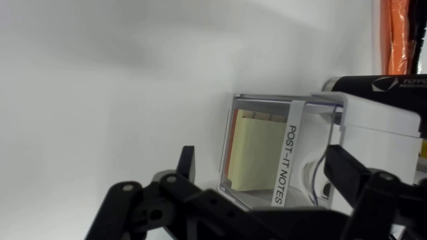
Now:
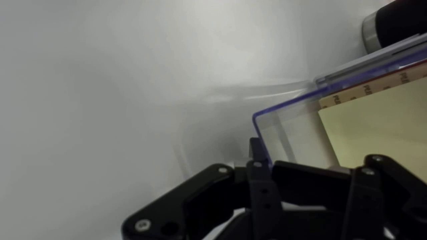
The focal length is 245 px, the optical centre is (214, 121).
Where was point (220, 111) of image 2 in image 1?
[203, 104]
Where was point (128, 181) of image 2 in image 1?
[132, 125]
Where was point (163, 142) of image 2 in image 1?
[161, 111]
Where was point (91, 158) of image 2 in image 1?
[117, 104]
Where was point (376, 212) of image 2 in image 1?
on the gripper
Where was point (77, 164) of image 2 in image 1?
[108, 104]
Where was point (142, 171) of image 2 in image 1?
[142, 122]
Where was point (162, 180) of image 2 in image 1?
[151, 132]
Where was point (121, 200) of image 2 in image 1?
[125, 134]
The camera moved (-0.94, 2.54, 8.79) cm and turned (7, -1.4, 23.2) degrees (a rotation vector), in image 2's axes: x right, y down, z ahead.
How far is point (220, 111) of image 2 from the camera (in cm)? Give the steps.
In image 1: (203, 104)
Lens distortion: small
With the camera's turn undone = (203, 104) rotated by (-7, 1.4, -23.2) degrees = (209, 138)
Shift in y = 138 - 111 = 27 px
Pixels from centre = 138 - 121 = 17 px
Depth = (focal length * move down - pixels from centre * move ahead) / shift = (245 * 2.54 - 17 * 8.79) / 27 = (622.3 - 149.43) / 27 = 472.87 / 27 = 17.5 cm
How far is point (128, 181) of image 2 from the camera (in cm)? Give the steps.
In image 1: (132, 125)
Lens distortion: small
With the camera's turn undone = (132, 125) rotated by (-7, 1.4, -23.2) degrees = (151, 185)
Shift in x = 151 - 128 = 23 px
Pixels from centre = 151 - 214 = -63 px
Depth = (focal length * move right - pixels from centre * move ahead) / shift = (245 * (-0.94) - (-63) * 8.79) / 23 = (-230.3 - (-553.77)) / 23 = 323.47 / 23 = 14.1 cm
